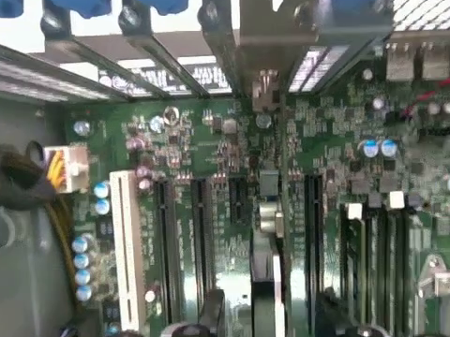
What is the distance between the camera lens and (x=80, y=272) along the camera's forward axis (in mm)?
209

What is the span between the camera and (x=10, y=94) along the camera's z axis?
17.0cm

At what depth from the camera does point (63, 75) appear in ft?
0.46

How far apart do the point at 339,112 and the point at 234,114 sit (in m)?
0.06

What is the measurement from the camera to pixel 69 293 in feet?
0.71

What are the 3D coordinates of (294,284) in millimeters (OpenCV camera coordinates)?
(39, 65, 203)

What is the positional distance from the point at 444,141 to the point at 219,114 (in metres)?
0.12

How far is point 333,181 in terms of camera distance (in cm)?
19.8

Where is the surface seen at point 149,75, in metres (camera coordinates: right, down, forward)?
(-0.029, -0.036, 0.148)

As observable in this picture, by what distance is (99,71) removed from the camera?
5.44 inches

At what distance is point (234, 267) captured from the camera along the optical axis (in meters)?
0.21

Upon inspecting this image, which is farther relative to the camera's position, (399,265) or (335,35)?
(399,265)

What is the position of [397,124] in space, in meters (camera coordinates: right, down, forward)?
(0.092, -0.024, 0.192)

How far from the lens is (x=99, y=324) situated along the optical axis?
0.691 ft

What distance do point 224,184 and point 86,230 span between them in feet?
0.27

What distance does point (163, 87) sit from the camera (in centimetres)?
17.5

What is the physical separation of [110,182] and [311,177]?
110mm

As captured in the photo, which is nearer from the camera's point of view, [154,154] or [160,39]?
[160,39]

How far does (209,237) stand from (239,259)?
0.068 feet

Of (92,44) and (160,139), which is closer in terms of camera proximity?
(92,44)

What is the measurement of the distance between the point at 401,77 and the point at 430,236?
88mm
